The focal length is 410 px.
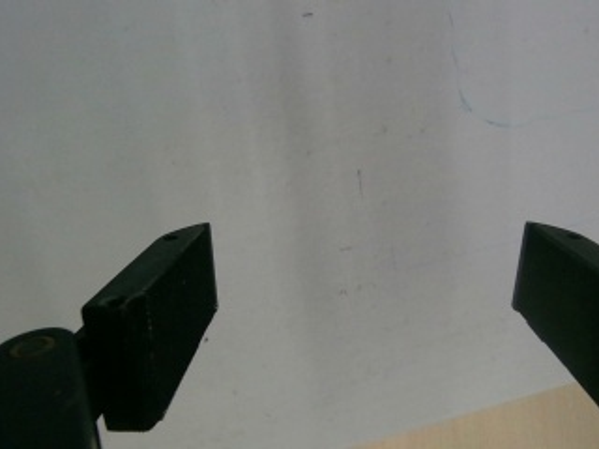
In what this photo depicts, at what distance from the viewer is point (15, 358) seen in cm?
6.4

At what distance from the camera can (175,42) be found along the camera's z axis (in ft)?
0.66

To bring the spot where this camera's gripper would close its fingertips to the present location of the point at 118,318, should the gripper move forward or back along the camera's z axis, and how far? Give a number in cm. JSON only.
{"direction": "back", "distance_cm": 4.5}

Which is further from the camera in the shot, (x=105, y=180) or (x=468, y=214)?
(x=468, y=214)

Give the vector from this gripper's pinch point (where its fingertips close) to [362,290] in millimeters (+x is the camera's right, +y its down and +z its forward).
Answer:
(22, 32, 135)

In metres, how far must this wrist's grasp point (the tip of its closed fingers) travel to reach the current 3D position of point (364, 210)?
0.12

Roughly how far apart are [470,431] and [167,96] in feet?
1.00

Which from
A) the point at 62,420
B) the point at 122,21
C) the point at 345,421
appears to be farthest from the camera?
the point at 345,421

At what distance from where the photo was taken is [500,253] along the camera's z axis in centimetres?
25.2

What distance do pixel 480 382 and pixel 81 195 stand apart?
0.28 meters

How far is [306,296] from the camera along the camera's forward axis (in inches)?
9.58

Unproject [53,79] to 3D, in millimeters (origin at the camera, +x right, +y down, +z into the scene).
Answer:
(-116, -68, 199)

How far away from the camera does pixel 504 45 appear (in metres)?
0.22

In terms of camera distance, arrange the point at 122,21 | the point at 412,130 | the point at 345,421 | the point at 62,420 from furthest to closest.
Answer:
1. the point at 345,421
2. the point at 412,130
3. the point at 122,21
4. the point at 62,420

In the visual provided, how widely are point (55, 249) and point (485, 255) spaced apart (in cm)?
24.8

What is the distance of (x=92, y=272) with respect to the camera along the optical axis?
22.5 cm

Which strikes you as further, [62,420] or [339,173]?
[339,173]

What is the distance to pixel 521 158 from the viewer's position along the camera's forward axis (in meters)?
0.24

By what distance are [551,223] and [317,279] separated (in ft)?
0.51

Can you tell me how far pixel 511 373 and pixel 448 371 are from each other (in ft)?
0.17

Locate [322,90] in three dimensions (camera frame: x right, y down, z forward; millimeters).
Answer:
(13, -70, 213)

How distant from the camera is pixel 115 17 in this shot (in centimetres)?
19.5

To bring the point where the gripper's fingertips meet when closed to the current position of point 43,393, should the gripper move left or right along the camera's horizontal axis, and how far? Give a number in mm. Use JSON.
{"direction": "left", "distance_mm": 51}

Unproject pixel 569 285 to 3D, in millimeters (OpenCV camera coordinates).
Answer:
(55, 12, 79)

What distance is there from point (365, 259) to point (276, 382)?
0.10 meters

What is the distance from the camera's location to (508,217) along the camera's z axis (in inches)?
9.67

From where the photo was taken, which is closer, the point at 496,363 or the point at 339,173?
the point at 339,173
